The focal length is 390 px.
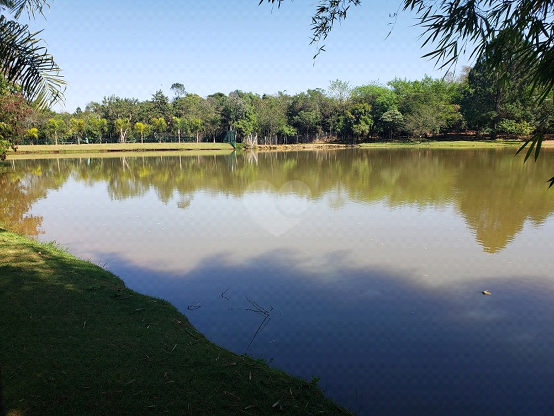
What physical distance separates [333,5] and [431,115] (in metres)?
52.8

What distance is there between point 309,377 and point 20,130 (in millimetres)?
22227

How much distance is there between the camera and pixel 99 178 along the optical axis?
2254cm

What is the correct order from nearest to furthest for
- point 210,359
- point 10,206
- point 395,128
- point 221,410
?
point 221,410 → point 210,359 → point 10,206 → point 395,128

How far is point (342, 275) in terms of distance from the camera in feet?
21.5

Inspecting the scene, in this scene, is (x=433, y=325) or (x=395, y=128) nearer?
(x=433, y=325)

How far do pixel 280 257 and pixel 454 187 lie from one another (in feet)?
35.0

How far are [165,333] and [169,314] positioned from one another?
648 mm

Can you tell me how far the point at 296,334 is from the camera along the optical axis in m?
4.69

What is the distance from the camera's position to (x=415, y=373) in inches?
154

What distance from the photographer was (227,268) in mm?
7040

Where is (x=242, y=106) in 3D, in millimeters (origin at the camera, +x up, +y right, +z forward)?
(14876, -5115, 57177)

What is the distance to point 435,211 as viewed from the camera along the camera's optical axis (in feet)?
36.9

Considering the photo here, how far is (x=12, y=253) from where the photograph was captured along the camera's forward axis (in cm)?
649

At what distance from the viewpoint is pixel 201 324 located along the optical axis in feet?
16.3

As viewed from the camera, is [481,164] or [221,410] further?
[481,164]

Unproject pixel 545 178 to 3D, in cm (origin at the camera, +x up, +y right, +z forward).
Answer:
(133, 1195, 1724)

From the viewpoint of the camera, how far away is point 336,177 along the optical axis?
20072mm

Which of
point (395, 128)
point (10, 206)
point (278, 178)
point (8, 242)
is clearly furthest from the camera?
point (395, 128)

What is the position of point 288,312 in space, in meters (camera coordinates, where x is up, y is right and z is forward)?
(-1.42, 0.15, 5.28)

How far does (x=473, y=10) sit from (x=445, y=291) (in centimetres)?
414

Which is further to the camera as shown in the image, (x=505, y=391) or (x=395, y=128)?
(x=395, y=128)

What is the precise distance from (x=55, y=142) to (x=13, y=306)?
202 ft
